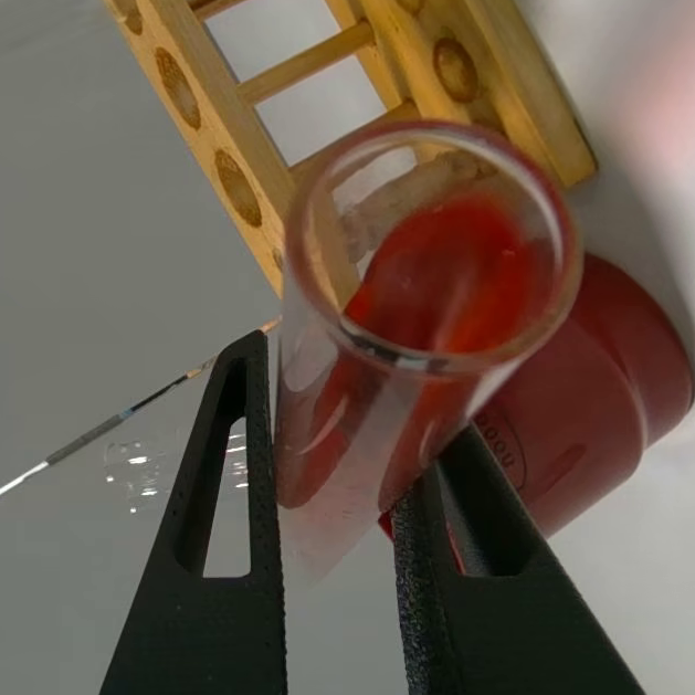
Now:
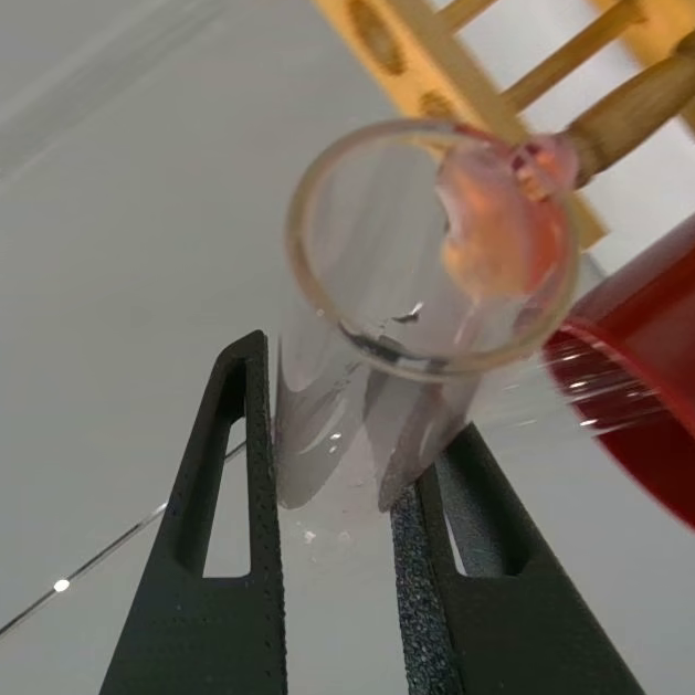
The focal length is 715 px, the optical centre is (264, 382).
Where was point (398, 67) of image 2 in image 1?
[197, 122]
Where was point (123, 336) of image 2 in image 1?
out of view
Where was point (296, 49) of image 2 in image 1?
[137, 86]
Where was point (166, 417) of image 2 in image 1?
out of view
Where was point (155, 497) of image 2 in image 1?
out of view
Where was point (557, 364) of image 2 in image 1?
hidden
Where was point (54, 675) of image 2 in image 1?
out of view
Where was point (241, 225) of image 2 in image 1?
[62, 247]
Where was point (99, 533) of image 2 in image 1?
out of view
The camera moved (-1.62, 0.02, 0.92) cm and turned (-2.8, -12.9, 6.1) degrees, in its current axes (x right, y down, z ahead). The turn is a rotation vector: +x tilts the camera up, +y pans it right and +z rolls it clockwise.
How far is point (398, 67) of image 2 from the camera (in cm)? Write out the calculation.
Same point in image 1: (197, 122)
Lens distortion: small
With the camera's turn undone = (197, 122) rotated by (2.8, 12.9, -6.1) degrees = (329, 82)
Disparity in x = 329 - 398 = -69 px
Pixels from centre = 329 - 264 = 65 px
Depth = (focal length × move right - pixels from centre × move ahead) / disparity = (715 × (-1.62) - 65 × 0.92) / (-69) = (-1158.3 - 59.8) / (-69) = -1218.1 / (-69) = 17.7 cm
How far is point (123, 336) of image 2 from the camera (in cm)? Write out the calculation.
Same point in image 1: out of view, so can't triangulate
Depth ≈ 39.2 cm
